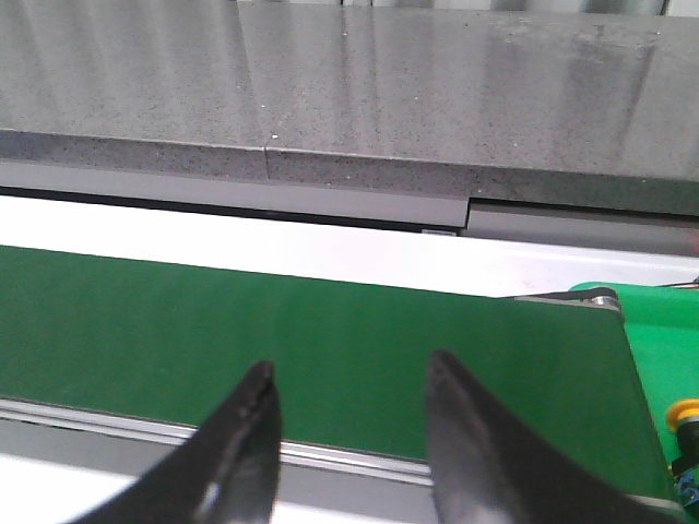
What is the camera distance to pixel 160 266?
0.448 meters

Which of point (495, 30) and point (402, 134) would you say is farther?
point (495, 30)

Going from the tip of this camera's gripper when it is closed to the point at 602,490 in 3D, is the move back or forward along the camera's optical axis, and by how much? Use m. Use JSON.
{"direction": "back", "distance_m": 0.051}

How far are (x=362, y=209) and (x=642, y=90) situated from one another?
388 millimetres

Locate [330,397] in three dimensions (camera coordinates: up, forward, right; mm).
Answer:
(-95, 345, -15)

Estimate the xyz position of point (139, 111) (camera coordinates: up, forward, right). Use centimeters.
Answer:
(16.4, 63.5, -25.3)

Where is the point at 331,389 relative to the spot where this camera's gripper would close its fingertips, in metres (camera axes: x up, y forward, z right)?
(-0.059, 0.233, -0.015)

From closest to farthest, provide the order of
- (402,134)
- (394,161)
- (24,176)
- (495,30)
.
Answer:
(394,161) < (402,134) < (24,176) < (495,30)

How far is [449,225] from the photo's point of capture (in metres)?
0.594

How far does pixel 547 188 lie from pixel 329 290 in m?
0.253

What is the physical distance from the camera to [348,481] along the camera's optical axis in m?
0.366

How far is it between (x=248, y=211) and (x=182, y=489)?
576 millimetres

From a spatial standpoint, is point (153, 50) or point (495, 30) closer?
point (153, 50)

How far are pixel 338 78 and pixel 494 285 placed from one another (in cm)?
36.4

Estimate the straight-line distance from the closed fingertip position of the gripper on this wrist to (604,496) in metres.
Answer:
0.060

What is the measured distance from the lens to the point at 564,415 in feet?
1.086

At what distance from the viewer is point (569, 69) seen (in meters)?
0.730

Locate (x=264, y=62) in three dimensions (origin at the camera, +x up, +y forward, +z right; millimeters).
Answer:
(269, 768, -127)

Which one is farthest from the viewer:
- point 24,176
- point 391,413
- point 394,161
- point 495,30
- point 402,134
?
point 495,30

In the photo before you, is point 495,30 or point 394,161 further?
point 495,30

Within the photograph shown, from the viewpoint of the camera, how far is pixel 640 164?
521 millimetres

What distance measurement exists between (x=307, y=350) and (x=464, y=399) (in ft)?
0.959

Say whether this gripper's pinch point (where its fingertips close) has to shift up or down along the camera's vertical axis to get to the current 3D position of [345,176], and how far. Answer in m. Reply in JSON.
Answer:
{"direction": "up", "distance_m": 0.110}

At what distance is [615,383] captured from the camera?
0.349 metres

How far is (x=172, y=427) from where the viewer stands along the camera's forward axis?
0.334 metres

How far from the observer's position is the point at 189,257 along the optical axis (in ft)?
1.848

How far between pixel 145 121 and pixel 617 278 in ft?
1.741
